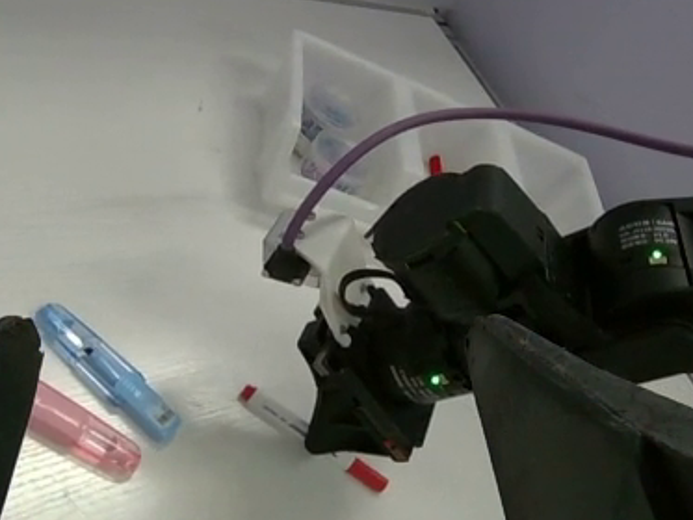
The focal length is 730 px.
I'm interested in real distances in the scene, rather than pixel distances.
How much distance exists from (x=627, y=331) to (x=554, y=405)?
255mm

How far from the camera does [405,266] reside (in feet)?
1.161

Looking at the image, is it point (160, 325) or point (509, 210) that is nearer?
point (509, 210)

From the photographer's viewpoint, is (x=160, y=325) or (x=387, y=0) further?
(x=387, y=0)

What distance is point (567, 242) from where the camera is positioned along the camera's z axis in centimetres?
37.8

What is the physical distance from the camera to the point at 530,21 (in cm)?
97.4

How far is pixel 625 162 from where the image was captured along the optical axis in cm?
89.7

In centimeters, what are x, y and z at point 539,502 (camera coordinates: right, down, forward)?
(3.0, 3.8, 11.7)

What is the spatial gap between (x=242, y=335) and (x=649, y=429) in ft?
1.522

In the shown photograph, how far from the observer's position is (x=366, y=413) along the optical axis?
43.0 centimetres

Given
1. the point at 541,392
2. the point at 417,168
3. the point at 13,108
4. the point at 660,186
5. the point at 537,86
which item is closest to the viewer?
the point at 541,392

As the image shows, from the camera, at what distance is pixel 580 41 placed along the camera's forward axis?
92.6 cm

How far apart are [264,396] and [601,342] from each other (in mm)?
251

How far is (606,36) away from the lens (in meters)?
0.900

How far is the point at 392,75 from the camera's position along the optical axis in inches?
27.93

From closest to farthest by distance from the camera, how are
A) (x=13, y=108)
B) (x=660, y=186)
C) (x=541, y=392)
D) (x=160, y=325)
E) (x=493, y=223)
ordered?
(x=541, y=392) → (x=493, y=223) → (x=160, y=325) → (x=13, y=108) → (x=660, y=186)

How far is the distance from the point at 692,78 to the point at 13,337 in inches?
33.63

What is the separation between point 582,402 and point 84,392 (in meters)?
0.406

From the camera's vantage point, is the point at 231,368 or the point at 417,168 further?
the point at 417,168

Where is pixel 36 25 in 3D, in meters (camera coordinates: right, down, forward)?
(-0.274, -0.208, 0.615)

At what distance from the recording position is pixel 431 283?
0.355m

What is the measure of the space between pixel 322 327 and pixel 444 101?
0.382 meters

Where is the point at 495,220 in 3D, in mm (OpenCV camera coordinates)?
(66, -18, 335)
